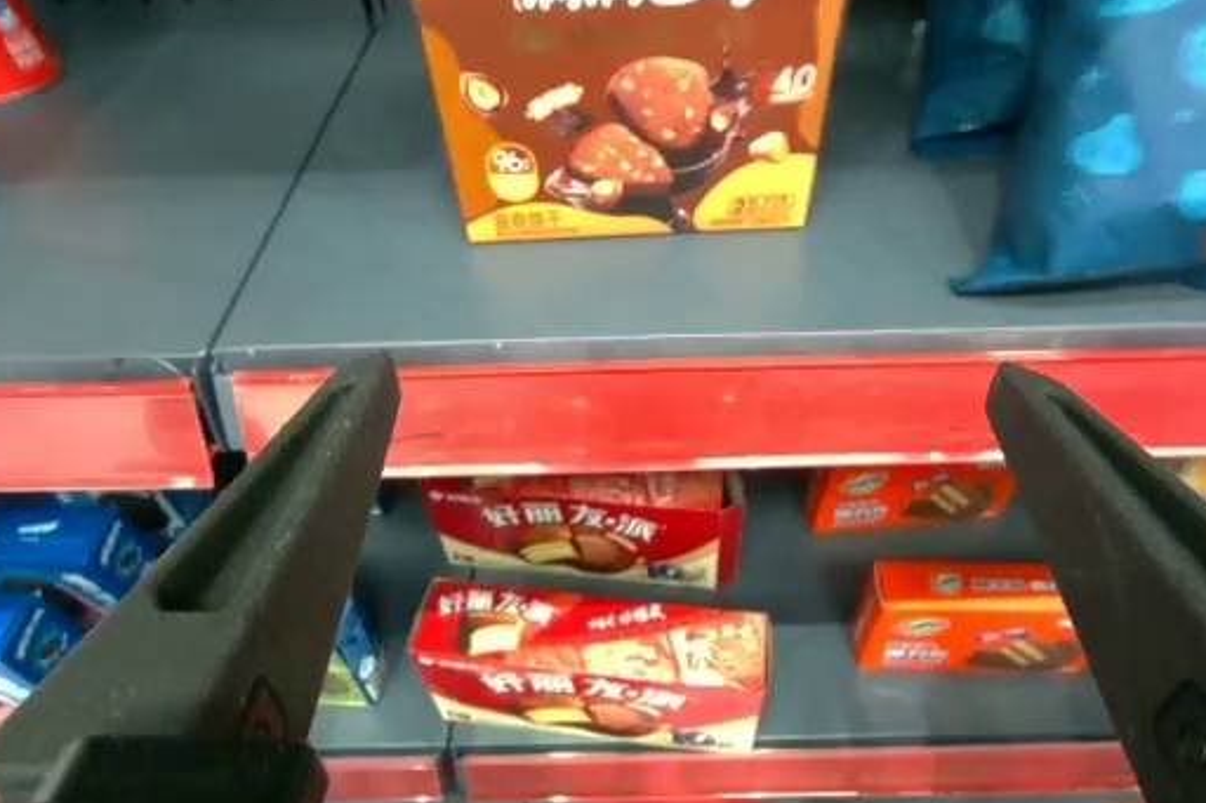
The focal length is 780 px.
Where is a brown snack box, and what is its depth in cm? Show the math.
Position in the image: (557, 660)
Opposite edges: (410, 646), (766, 685)
Size in the image = √((766 - 410)² + (685 - 646)²) = 358 px
Real size ≈ 23.2 cm
Distance from the camera = focal length · real size / size in the image = 780 · 23.2 / 358 = 50.5 cm
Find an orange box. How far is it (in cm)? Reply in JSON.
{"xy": [955, 615], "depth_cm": 53.5}
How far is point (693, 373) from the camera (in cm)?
26.5
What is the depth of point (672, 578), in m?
0.631
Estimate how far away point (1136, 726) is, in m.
0.086
